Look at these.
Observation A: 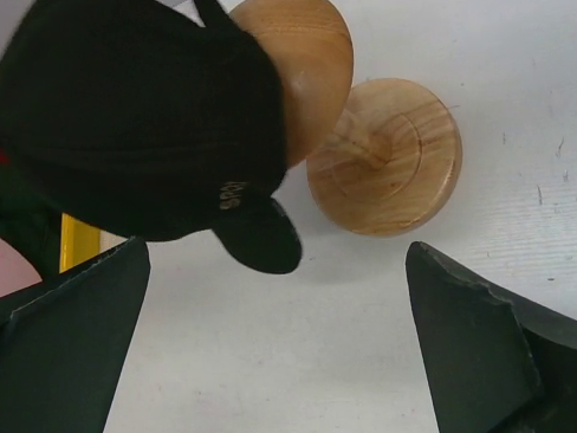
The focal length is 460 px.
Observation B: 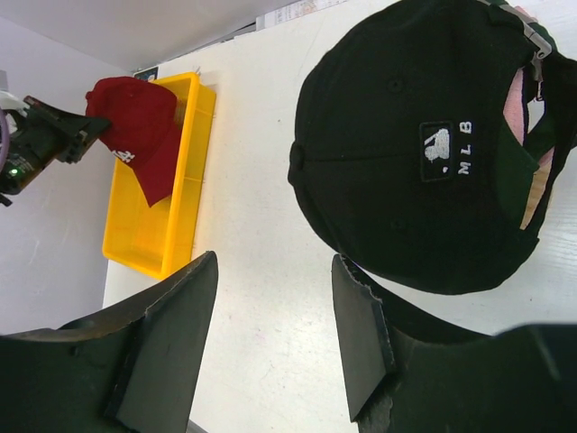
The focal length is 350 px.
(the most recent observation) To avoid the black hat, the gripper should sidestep left.
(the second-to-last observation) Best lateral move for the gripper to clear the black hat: right.
